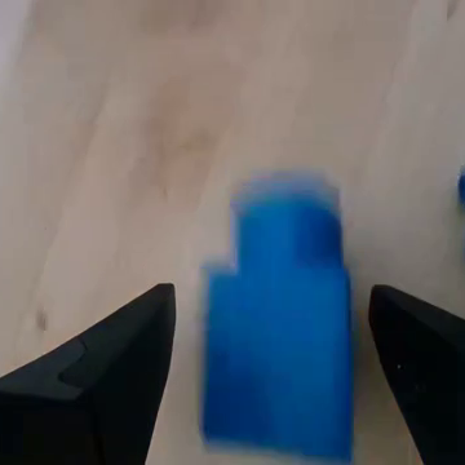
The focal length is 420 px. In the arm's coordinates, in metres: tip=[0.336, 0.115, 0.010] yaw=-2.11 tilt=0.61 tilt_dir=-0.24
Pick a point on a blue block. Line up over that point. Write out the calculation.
Blue block: at (278, 324)
Going straight down, the gripper lands at: (272, 309)
Gap right in the image ≈ 0.003 m
Gap up in the image ≈ -0.004 m
Image right, in the arm's axes = (cos(yaw), sin(yaw)) = (cos(-2.11), sin(-2.11)) = (-0.513, -0.858)
Image up, in the arm's axes = (-sin(yaw), cos(yaw)) = (0.858, -0.513)
Move = gap right × image right + gap up × image up = 0.003 × (-0.513, -0.858) + (-0.004) × (0.858, -0.513) = (-0.005, -0.001) m
Goal = tip + move = (0.336, 0.115) + (-0.005, -0.001) = (0.331, 0.114) m
Distance to move = √((-0.005)² + (-0.001)²) = 0.005 m
Lined up before moving (within 0.02 m)? 0.005 < 0.02, so yes
